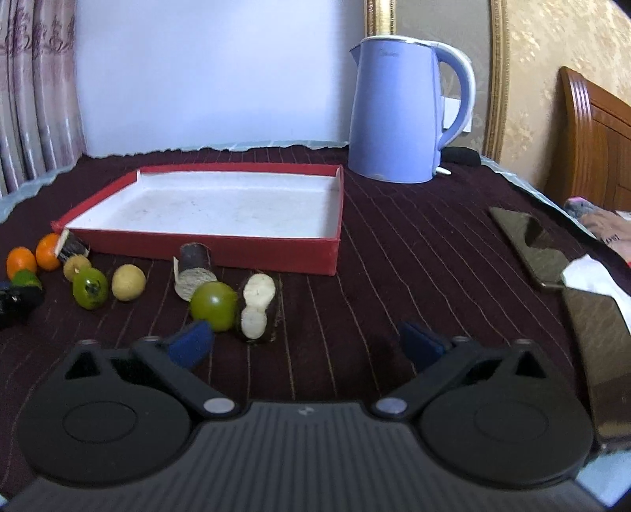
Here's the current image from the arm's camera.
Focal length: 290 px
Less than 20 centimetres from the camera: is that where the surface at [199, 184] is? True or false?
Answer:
False.
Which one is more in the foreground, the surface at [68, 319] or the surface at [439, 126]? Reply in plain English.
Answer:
For the surface at [68, 319] versus the surface at [439, 126], closer to the camera is the surface at [68, 319].
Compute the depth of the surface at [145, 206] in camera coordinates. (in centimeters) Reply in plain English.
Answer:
The estimated depth of the surface at [145, 206] from the camera is 36.2 centimetres.
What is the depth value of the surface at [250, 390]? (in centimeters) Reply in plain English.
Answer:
The depth of the surface at [250, 390] is 14.4 centimetres.
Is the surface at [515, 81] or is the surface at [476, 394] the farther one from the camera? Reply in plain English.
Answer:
Between the surface at [515, 81] and the surface at [476, 394], the greater distance from the camera belongs to the surface at [515, 81].
